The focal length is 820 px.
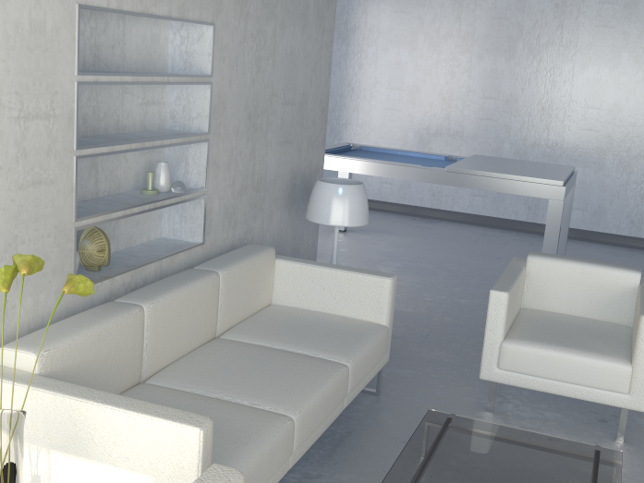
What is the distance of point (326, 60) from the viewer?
16.0 ft

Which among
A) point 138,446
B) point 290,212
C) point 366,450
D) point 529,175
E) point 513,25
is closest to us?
point 138,446

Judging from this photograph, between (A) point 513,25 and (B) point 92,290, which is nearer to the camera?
(B) point 92,290

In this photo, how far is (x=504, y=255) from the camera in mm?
7182

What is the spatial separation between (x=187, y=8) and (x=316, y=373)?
1559 mm

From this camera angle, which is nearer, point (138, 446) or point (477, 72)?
point (138, 446)

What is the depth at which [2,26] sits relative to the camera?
2.43 meters

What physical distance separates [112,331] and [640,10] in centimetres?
650

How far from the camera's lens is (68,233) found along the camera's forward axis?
2862 millimetres

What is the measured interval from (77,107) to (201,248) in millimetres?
1135

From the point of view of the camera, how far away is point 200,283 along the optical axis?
3.31 m

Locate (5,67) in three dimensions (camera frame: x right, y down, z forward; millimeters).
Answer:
(-937, -515, 2462)

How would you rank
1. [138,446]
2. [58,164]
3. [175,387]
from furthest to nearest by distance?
[175,387]
[58,164]
[138,446]

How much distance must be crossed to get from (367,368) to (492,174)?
2802mm

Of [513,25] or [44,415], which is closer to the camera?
[44,415]

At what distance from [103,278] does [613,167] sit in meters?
6.08

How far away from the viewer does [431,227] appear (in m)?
8.15

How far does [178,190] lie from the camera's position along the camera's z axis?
358 cm

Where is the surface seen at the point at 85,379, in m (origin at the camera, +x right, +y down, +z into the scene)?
(-0.76, 0.44, 2.67)

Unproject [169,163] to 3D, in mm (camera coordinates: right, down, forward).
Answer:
(-695, -359, 3768)

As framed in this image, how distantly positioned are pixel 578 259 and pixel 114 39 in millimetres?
2503

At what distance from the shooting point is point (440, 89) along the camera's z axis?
27.4ft

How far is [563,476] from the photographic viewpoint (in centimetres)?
289
